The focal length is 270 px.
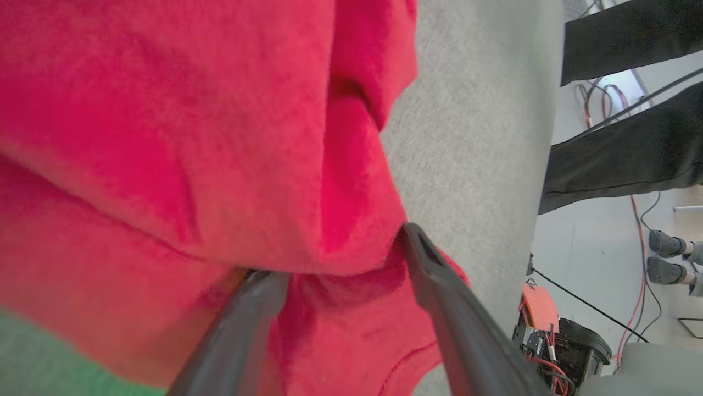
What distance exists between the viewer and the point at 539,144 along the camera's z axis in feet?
0.693
